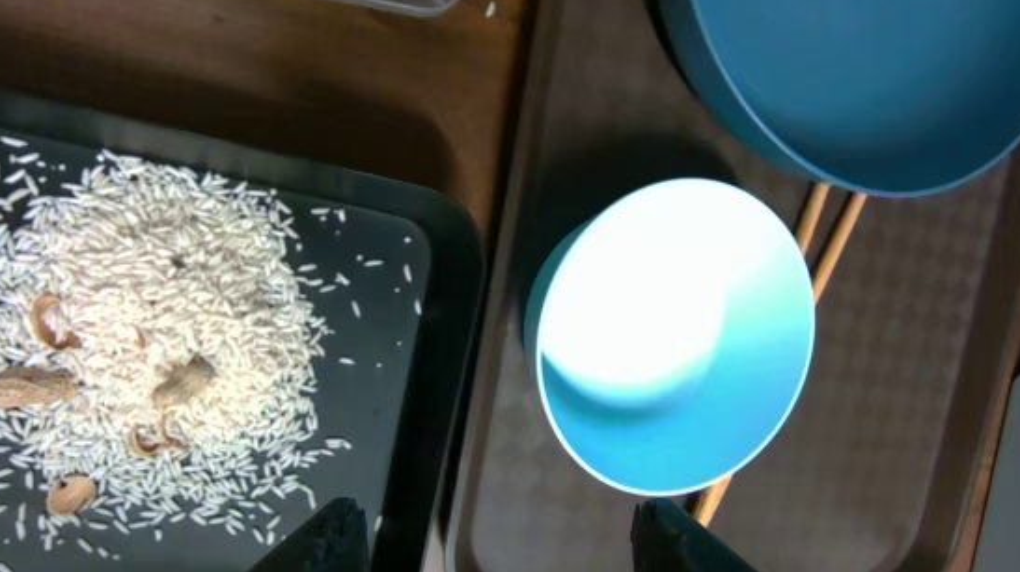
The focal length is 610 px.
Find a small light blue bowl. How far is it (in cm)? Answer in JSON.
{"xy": [668, 438], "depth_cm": 25.7}
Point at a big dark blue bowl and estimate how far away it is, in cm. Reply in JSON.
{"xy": [884, 81], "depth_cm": 28.0}
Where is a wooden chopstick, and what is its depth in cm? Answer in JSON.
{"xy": [834, 246], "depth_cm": 29.1}
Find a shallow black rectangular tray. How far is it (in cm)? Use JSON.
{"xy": [407, 224], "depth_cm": 23.2}
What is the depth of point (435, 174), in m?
0.235
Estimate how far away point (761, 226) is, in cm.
23.1
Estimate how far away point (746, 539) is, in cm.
30.8
